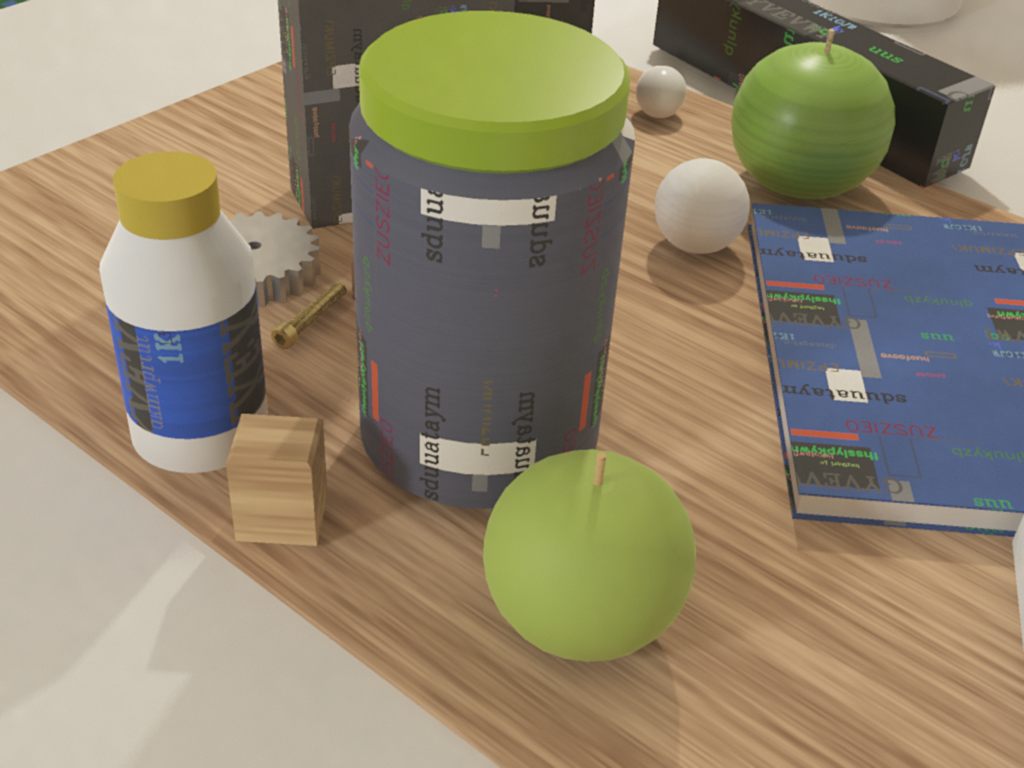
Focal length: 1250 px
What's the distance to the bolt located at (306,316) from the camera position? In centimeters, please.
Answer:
approximately 47.6 cm
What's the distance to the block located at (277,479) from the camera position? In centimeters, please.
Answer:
approximately 37.3 cm
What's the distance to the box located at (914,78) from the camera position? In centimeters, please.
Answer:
approximately 58.1 cm
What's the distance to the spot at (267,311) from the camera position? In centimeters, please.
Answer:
approximately 48.8 cm
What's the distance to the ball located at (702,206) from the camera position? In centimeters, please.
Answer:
approximately 50.9 cm
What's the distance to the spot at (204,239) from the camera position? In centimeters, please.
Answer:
approximately 37.4 cm
